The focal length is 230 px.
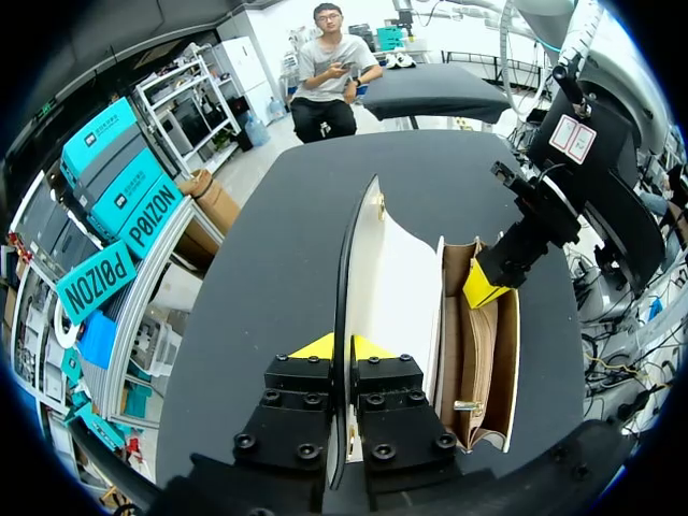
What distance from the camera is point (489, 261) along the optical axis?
140mm

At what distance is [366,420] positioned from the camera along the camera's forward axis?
0.061 meters

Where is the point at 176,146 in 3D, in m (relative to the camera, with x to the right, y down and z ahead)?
(-2.049, -1.339, 2.000)

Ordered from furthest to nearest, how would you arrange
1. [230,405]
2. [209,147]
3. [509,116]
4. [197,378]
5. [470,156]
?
[209,147], [509,116], [470,156], [197,378], [230,405]

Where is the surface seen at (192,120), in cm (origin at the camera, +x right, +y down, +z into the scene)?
(-203.0, -181.7, 216.5)

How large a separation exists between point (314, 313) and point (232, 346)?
0.153 m

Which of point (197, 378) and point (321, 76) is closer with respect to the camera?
point (197, 378)

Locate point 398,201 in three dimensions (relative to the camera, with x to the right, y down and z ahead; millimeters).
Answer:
(102, -101, 408)

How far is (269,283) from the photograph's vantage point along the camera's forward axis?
1.229 feet

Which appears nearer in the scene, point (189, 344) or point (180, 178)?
point (189, 344)

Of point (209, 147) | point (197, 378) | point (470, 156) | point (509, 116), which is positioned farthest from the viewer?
point (209, 147)

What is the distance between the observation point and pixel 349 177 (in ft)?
1.611

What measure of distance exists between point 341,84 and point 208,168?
2.542 metres

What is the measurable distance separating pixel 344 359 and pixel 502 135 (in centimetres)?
252.1

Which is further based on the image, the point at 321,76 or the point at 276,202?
the point at 321,76

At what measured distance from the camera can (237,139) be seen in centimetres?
303.3

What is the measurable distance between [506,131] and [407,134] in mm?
2210

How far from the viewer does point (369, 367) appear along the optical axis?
85mm

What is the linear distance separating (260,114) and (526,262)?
14.516ft

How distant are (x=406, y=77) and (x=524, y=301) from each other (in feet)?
4.547

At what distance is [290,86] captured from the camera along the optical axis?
3.603 metres

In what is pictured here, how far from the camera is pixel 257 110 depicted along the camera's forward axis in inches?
128.65

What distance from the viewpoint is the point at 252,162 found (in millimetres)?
2745
